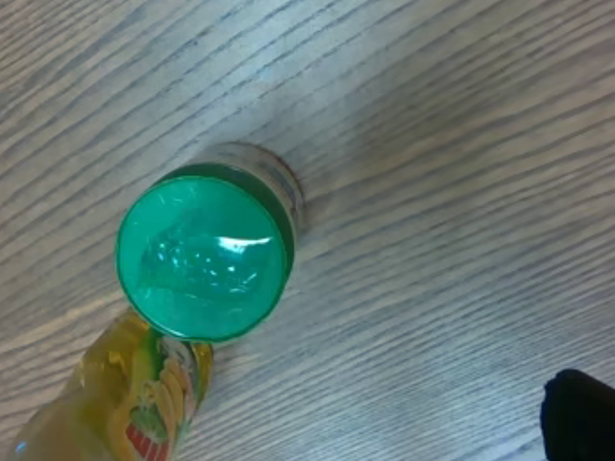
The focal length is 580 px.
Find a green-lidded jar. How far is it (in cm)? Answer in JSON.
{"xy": [208, 230], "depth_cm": 20.9}
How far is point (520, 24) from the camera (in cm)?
26.1
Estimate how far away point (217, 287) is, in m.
0.214
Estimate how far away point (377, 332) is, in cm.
29.9
